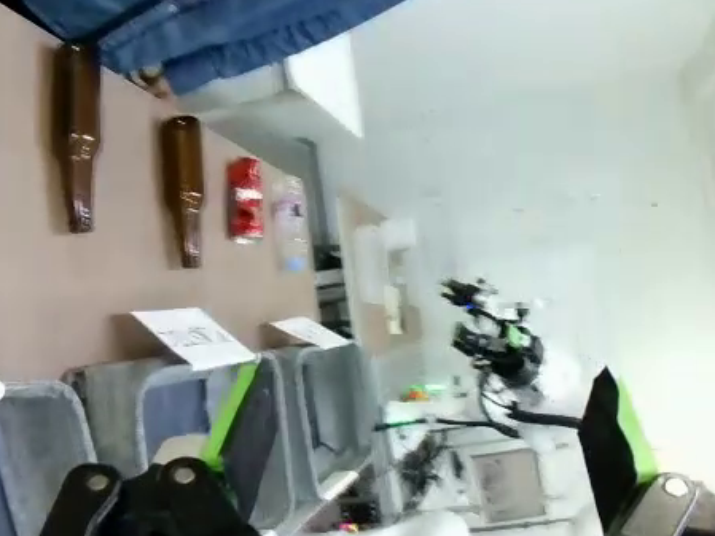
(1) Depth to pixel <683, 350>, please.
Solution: 3.090 metres.
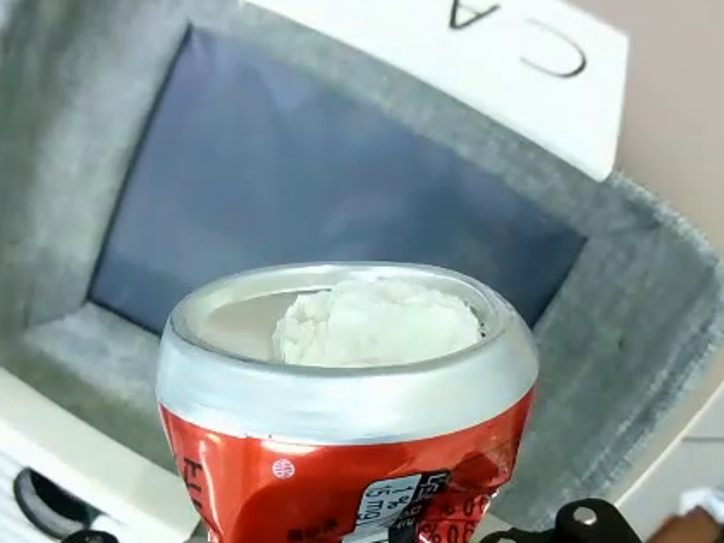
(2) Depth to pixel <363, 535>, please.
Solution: 0.092 metres.
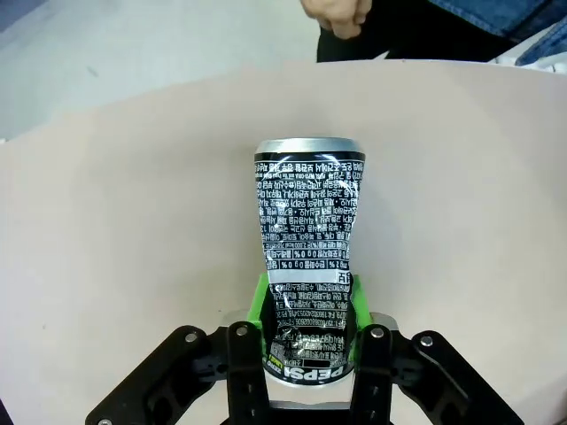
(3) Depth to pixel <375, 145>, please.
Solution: 0.175 metres.
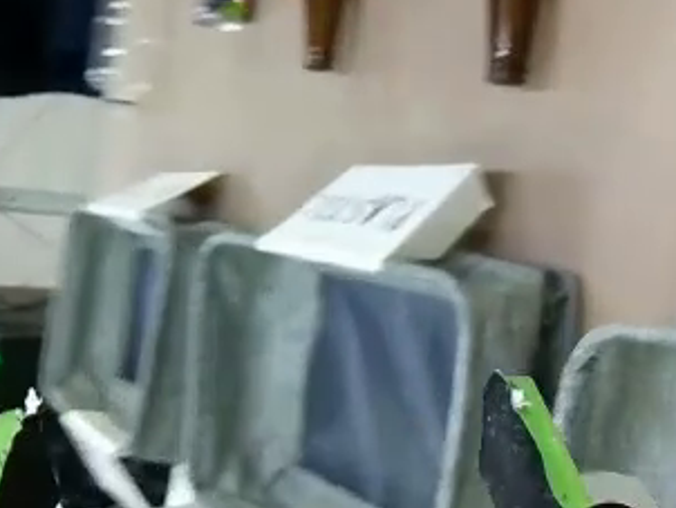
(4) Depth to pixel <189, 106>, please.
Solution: 0.866 metres.
